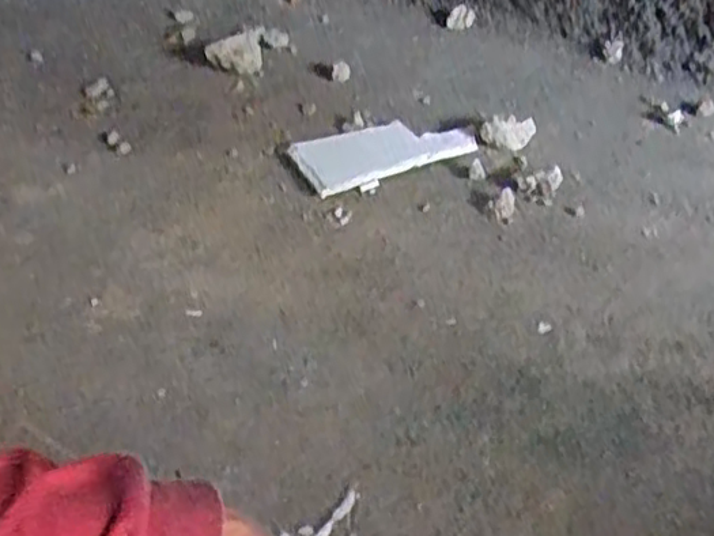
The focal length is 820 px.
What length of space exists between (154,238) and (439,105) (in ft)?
1.483

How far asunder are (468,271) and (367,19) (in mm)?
561

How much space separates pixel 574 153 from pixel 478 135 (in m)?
0.124

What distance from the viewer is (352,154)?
1.007 meters

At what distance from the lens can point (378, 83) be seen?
112.4 centimetres

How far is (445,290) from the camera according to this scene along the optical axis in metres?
0.834

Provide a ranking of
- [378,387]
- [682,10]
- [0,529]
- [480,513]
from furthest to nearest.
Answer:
[682,10]
[378,387]
[480,513]
[0,529]

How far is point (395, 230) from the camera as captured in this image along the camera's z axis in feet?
2.993

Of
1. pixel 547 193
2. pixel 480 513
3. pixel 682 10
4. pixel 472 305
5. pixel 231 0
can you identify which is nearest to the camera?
pixel 480 513

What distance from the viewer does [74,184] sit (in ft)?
3.068

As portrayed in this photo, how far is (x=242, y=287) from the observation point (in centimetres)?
82.4

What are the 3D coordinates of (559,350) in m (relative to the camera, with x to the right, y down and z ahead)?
(0.192, 0.078, 0.770)

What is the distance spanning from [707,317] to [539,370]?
191 millimetres

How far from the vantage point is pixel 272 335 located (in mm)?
777

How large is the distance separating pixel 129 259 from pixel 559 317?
0.441 meters

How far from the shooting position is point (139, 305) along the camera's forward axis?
0.800m

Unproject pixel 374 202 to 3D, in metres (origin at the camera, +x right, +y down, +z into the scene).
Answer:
(0.021, -0.077, 0.956)

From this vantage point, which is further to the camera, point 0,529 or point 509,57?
point 509,57

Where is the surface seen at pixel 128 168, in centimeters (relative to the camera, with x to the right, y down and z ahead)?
(-27.3, -11.9, 99.2)

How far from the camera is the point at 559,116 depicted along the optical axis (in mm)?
1093

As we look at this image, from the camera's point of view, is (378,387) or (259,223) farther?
(259,223)

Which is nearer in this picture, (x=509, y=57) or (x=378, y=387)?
(x=378, y=387)

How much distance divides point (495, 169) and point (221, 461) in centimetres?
50.8
